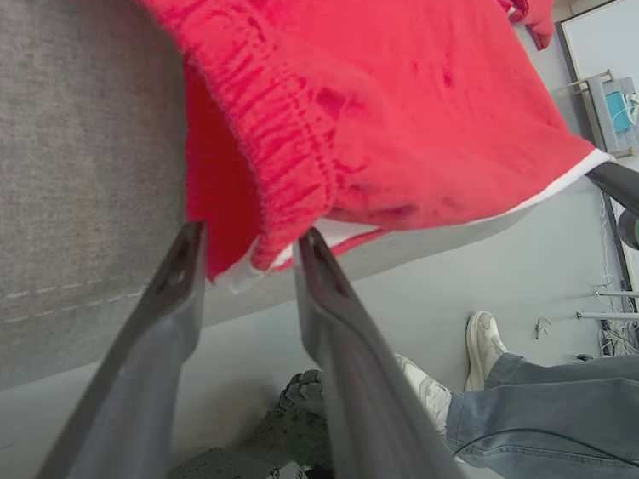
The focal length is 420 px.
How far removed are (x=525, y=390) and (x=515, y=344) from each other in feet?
2.12

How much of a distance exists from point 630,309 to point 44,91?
296.9 cm

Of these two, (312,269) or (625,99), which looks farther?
(625,99)

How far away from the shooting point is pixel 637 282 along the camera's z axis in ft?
9.38

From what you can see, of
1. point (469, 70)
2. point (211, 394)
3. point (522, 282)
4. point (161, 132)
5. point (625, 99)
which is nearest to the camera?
point (161, 132)

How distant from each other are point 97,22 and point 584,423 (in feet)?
2.53

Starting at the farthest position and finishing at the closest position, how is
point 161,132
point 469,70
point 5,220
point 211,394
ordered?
point 211,394 → point 469,70 → point 161,132 → point 5,220

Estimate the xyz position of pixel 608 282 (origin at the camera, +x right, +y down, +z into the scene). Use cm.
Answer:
(172.4, 25.1, 285.2)

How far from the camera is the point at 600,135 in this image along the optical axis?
294.1 cm

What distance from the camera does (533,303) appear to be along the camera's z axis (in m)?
1.56

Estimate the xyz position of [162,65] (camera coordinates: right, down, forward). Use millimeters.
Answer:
(-41, -46, 100)

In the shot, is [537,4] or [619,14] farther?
[619,14]

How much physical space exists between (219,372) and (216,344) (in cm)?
3.5

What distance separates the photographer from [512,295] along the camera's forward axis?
1.39 m

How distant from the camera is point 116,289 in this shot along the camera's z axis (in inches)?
4.01

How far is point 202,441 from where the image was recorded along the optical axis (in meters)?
0.48

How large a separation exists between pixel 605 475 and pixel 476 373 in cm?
40.8

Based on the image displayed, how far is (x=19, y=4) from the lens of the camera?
0.07m

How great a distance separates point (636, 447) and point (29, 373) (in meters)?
0.74

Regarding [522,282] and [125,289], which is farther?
[522,282]

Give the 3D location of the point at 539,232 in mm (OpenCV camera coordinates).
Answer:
(837, -31, 1790)

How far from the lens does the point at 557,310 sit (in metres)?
1.81

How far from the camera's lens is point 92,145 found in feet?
0.29
